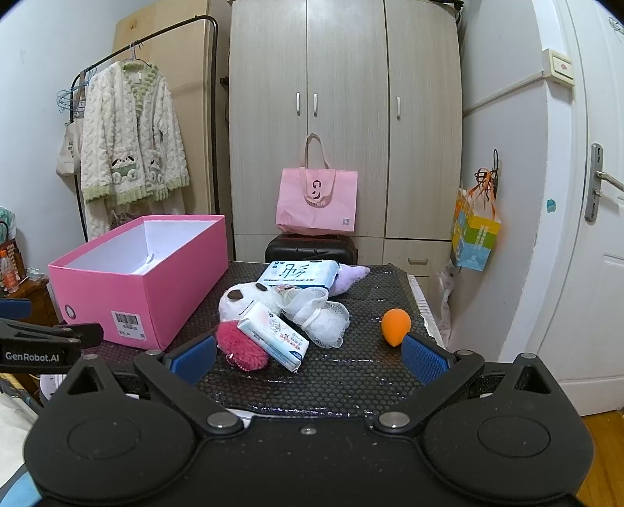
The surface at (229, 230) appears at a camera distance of 145.7cm.
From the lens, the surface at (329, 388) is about 29.4cm away.
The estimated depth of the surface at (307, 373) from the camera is 31.8cm.
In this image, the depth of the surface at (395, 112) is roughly 105.6cm.
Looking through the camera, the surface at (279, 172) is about 120.7cm away.
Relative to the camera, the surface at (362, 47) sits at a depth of 94.9cm.
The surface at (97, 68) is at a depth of 92.7cm.
